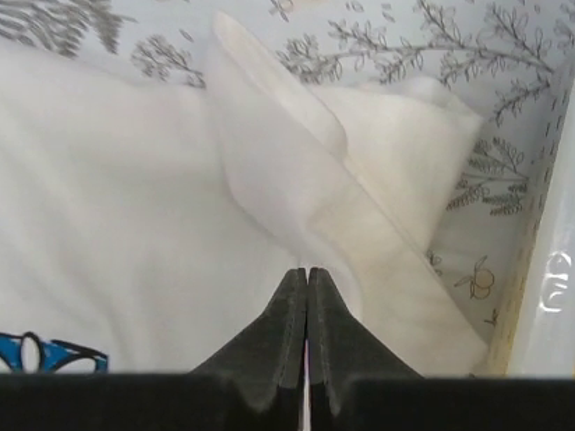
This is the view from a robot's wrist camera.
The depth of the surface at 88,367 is 22.4 cm.
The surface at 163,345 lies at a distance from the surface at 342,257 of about 8.2 cm.
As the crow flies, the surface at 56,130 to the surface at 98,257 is 5.4 cm.
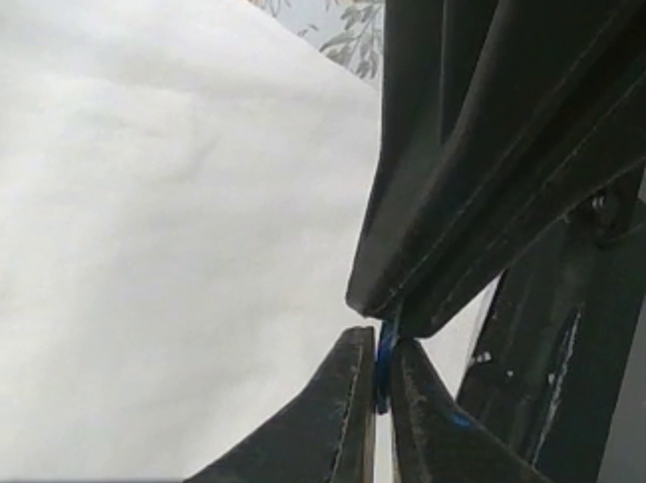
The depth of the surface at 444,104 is 12.1 cm.
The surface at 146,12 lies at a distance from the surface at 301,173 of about 11.0 cm.
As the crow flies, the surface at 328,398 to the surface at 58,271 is 26.8 cm.
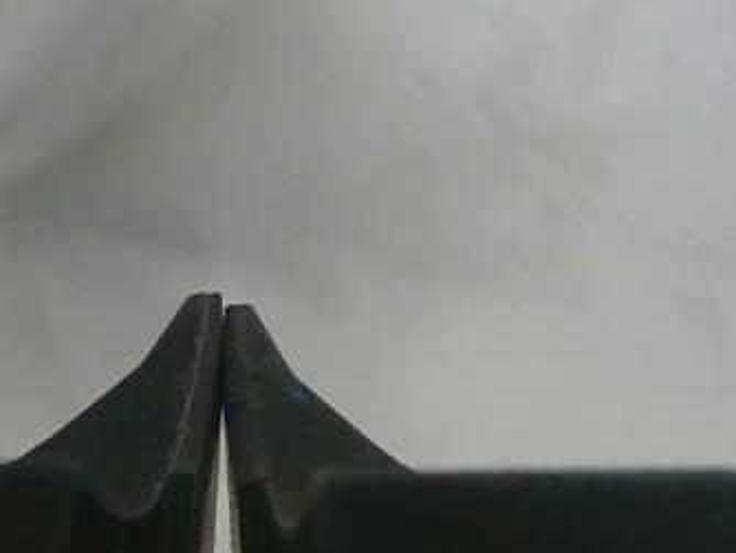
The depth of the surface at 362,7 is 14.8 cm.
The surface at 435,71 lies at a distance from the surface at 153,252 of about 6.3 cm.
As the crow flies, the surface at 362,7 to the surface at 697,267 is 8.2 cm.
